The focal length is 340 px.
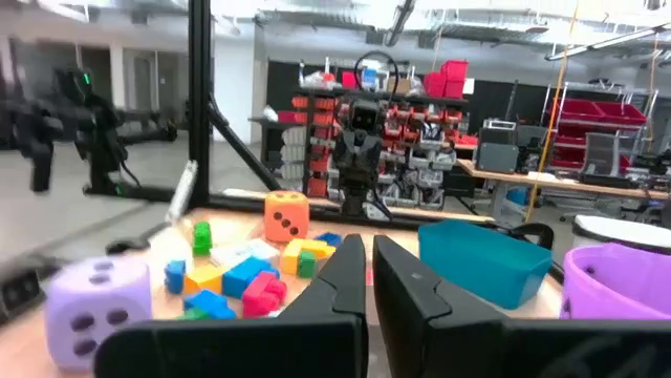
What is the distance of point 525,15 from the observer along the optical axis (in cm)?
413.9

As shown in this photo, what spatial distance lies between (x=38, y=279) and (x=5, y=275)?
0.040 metres

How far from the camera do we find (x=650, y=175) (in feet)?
7.354

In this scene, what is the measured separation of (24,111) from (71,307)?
0.510 m

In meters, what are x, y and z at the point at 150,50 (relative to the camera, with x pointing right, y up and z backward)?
(-2.418, 1.797, -4.327)

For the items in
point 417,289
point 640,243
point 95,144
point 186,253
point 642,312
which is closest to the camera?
point 417,289

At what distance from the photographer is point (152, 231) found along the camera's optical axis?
2.029 feet

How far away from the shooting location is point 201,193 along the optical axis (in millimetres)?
765

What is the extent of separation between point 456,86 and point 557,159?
8.389ft

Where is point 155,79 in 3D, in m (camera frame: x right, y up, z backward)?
(-2.394, 1.457, -4.414)

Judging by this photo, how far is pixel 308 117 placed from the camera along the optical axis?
2402 mm

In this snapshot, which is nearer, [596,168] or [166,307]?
[166,307]

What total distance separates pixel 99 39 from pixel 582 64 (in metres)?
6.302

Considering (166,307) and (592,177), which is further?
(592,177)

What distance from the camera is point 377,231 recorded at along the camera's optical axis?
73.0cm

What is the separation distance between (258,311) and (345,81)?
2172mm

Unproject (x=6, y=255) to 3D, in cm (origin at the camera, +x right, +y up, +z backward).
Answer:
(-206.1, -40.8, -208.5)

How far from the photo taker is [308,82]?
255.4cm

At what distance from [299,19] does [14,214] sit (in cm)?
365.4

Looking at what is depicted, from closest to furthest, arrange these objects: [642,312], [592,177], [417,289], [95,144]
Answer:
[417,289]
[642,312]
[95,144]
[592,177]

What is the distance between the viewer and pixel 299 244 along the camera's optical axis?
553mm

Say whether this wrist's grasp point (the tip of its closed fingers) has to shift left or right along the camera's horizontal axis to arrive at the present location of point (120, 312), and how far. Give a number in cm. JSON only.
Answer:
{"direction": "left", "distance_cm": 21.0}

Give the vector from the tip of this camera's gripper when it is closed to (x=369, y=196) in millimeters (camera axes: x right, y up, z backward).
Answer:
(66, 2, -701)

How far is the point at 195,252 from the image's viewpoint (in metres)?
0.545

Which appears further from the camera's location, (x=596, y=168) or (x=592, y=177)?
(x=596, y=168)

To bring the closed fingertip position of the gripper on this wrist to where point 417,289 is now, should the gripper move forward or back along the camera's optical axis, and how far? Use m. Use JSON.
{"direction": "back", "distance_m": 0.041}

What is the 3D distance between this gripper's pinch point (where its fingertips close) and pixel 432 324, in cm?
5.3
